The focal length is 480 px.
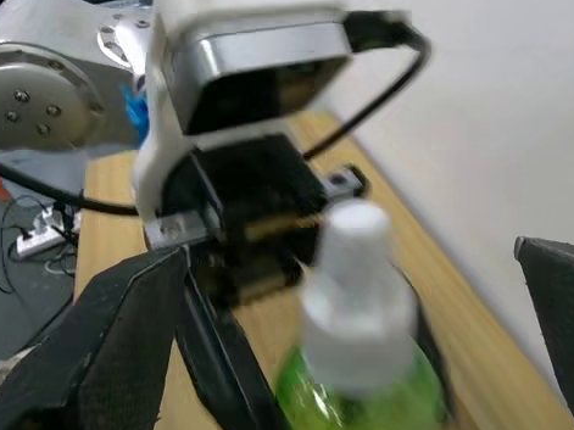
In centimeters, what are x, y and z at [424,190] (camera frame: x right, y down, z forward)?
(13.2, -2.3, 44.7)

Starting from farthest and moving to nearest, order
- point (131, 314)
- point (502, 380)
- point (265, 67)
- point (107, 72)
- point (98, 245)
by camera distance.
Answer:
point (98, 245) → point (502, 380) → point (107, 72) → point (265, 67) → point (131, 314)

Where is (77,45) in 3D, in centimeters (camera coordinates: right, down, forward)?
(-9.3, -7.5, 21.3)

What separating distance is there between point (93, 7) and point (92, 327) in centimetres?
20.9

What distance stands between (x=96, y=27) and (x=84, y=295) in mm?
185

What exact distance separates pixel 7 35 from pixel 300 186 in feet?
0.48

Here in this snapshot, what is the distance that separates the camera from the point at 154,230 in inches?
6.48

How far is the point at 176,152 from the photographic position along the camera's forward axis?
0.508 ft

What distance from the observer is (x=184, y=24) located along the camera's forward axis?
110mm

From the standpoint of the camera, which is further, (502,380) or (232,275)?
(502,380)

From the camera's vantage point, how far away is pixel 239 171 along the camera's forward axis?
0.511ft

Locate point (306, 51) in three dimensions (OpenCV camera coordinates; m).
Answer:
(0.005, -0.040, 0.116)

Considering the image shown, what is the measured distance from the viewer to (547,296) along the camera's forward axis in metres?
0.09

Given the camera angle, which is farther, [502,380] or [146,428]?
[502,380]

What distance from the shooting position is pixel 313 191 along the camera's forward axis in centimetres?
16.1

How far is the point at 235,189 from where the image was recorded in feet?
0.49

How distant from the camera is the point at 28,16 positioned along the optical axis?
0.21m

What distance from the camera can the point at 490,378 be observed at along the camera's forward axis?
0.30 metres

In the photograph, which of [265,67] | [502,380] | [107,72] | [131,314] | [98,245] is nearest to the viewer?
[131,314]

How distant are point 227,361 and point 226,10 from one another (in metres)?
0.09

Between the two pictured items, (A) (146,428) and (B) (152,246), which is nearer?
(A) (146,428)

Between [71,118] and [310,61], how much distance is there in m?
0.15

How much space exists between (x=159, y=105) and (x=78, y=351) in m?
0.10
